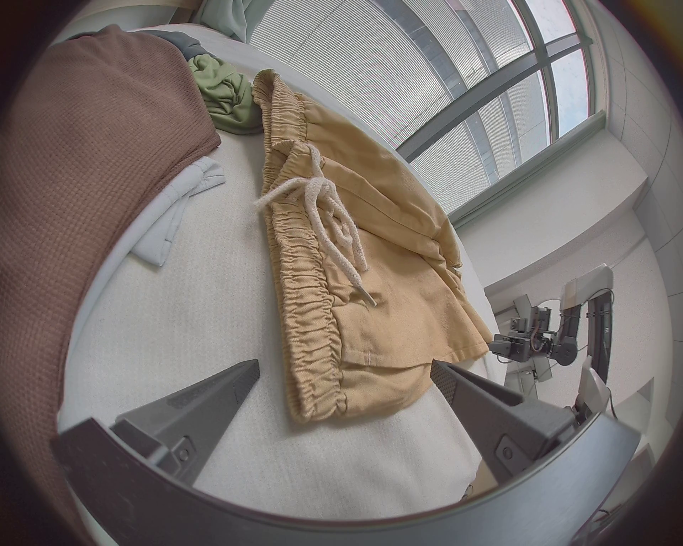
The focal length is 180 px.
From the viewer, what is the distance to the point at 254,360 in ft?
0.25

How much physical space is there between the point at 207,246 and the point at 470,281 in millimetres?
738

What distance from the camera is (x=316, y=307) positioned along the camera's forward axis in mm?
101

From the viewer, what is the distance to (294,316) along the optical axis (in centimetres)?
9.2

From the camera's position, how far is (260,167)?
14.1 centimetres

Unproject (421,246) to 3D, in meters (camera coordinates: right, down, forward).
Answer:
(0.099, -0.033, 0.213)

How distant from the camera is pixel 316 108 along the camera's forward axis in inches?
4.89

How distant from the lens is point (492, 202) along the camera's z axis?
1503mm

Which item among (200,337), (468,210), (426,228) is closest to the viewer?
(200,337)

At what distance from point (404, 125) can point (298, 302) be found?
4.994 ft

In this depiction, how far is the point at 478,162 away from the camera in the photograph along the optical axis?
1246 millimetres

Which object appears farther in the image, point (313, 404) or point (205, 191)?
point (205, 191)

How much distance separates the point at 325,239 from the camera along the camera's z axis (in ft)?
0.38

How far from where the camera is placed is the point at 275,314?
0.318 ft

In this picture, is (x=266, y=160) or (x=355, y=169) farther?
(x=355, y=169)

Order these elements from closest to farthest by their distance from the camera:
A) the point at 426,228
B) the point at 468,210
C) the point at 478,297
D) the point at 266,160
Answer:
the point at 266,160 → the point at 426,228 → the point at 478,297 → the point at 468,210

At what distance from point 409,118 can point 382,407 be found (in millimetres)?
1557

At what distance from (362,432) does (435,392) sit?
4.59 inches

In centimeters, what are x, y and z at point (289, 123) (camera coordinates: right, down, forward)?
(-4.1, -12.1, 12.0)

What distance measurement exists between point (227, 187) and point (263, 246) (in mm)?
53

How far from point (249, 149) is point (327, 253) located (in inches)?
5.16

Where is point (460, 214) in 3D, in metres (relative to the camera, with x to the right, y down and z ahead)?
(1.259, -0.621, 1.677)
